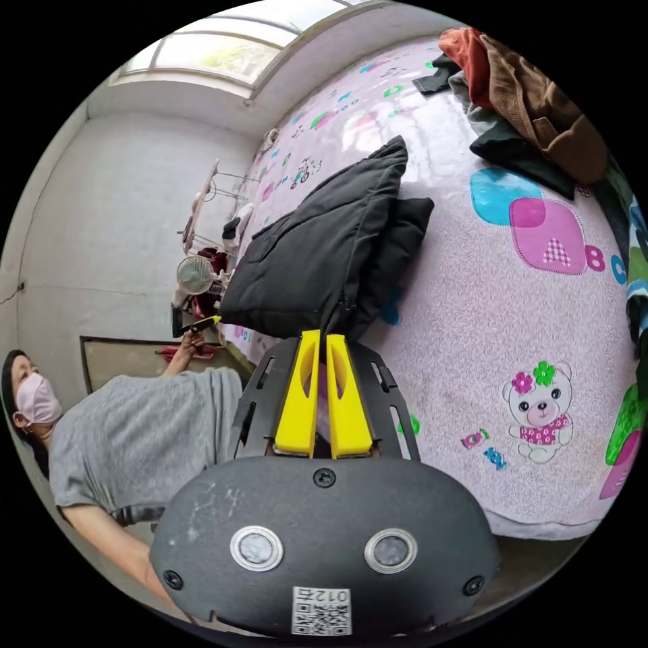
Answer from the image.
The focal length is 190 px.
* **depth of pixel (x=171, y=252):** 2.35 meters.
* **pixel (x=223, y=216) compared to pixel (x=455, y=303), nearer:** Pixel (x=455, y=303).
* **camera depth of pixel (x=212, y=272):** 1.85 meters.
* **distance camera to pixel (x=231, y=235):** 1.90 meters.
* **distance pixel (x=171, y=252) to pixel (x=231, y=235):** 1.50 meters.
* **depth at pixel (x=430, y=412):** 0.45 meters.
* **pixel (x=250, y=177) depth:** 2.49 meters.
